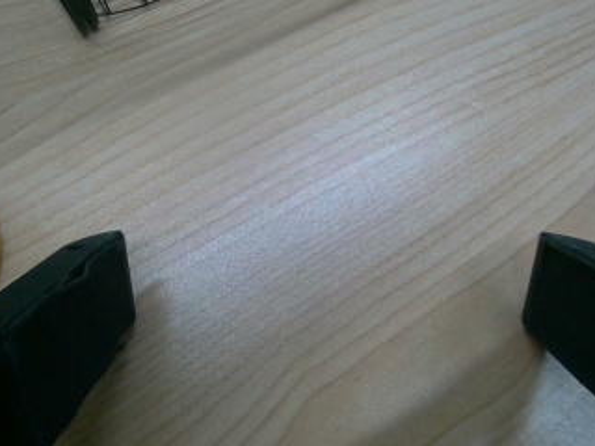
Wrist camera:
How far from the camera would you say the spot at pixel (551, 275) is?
About 3.1 inches.

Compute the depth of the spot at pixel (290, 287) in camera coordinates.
About 4.0 inches.

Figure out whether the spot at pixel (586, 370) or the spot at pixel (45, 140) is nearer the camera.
The spot at pixel (586, 370).

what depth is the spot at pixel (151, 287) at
About 4.0 inches.

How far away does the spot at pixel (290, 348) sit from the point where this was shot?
About 3.8 inches.

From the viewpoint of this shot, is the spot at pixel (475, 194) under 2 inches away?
Nope.

